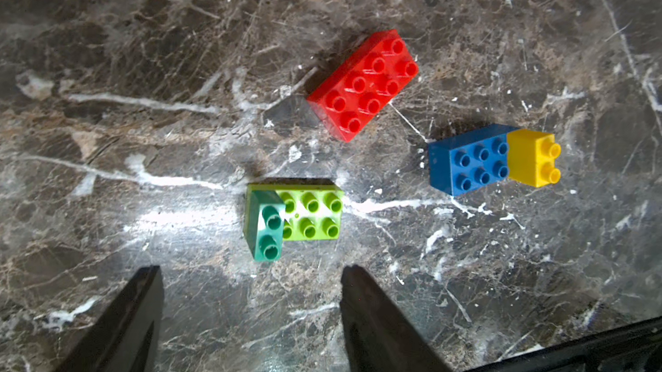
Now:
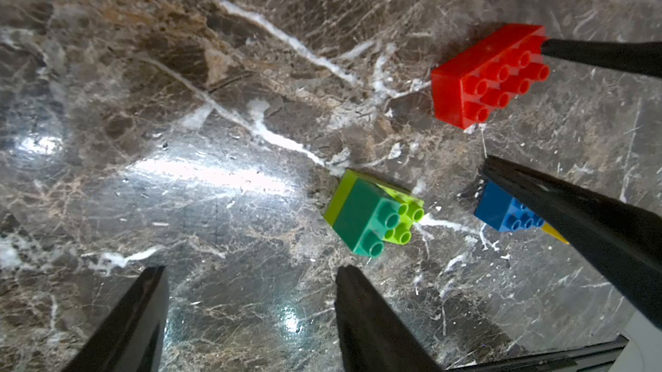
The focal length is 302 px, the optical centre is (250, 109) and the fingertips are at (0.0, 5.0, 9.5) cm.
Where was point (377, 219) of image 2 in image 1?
[264, 224]
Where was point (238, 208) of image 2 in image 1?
[155, 247]
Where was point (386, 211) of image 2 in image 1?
[268, 215]
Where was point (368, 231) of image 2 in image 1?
[261, 237]
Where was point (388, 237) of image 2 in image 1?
[288, 236]
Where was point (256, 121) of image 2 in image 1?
[138, 173]
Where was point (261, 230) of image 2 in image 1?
[186, 261]
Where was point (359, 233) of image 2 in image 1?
[255, 241]
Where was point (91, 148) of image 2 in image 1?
[11, 234]
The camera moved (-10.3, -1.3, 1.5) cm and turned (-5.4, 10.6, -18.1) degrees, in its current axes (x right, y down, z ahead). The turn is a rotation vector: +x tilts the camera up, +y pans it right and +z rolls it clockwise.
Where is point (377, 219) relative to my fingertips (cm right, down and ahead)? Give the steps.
Match in image 1: (264, 224)
Lens distortion: small
With the camera's turn undone = (264, 224) rotated by (5.4, -10.6, 18.1) degrees = (177, 185)
Disparity in x = 177 - 377 = -200 px
Pixels from centre = 177 - 250 = -73 px
Depth = (focal length * move right - pixels from centre * move ahead) / disparity = (302 * (-10.3) - (-73) * 1.5) / (-200) = (-3110.6 - (-109.5)) / (-200) = -3001.1 / (-200) = 15.0 cm
Right of the camera ≈ 6.3 cm
Down from the camera ≈ 5.1 cm
Offset = (right, down, depth) - fingertips = (6.3, 5.1, 15.0) - (0.0, 5.0, 9.5) = (6.3, 0.1, 5.5) cm
Is that point where the fingertips would close? no
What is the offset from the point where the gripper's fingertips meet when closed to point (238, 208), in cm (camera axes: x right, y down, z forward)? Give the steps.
Match in image 1: (155, 247)
Lens distortion: small
With the camera's turn undone = (155, 247) rotated by (5.4, -10.6, 18.1) degrees = (57, 178)
Disparity in x = 57 - 238 = -181 px
Pixels from centre = 57 - 250 = -193 px
Depth = (focal length * move right - pixels from centre * move ahead) / disparity = (302 * (-10.3) - (-193) * 1.5) / (-181) = (-3110.6 - (-289.5)) / (-181) = -2821.1 / (-181) = 15.6 cm
Right of the camera ≈ -0.6 cm
Down from the camera ≈ 4.8 cm
Offset = (right, down, depth) - fingertips = (-0.6, 4.8, 15.6) - (0.0, 5.0, 9.5) = (-0.6, -0.2, 6.1) cm
Is that point where the fingertips would close? no
